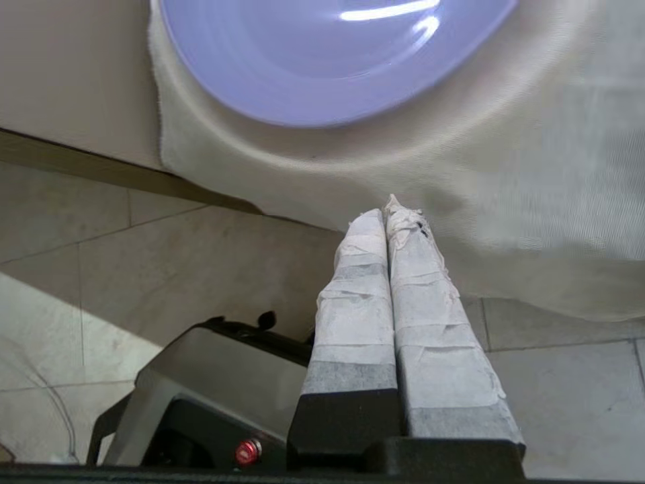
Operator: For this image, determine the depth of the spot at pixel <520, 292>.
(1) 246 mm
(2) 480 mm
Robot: 1
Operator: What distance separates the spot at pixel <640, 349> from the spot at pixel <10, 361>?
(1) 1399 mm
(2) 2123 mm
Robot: 1
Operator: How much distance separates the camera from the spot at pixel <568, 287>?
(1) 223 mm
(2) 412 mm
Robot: 1
